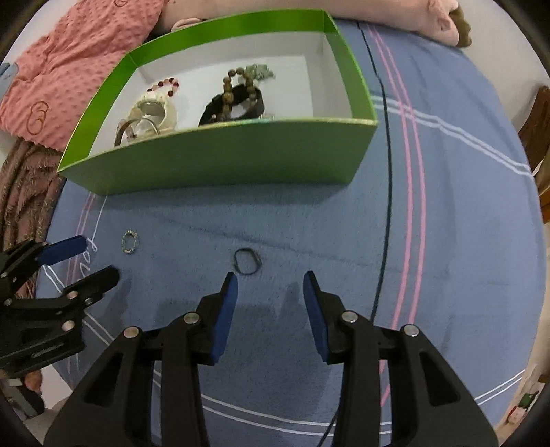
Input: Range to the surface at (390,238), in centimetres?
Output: Approximately 14.5 centimetres.
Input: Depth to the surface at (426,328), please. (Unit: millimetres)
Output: Approximately 121 millimetres.
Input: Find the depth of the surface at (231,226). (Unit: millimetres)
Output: Approximately 163 millimetres.
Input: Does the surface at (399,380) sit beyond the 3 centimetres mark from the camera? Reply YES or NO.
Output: YES.
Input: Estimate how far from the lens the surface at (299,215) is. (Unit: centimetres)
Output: Approximately 15.8 centimetres.
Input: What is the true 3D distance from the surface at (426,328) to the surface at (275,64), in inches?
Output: Approximately 12.6 inches.
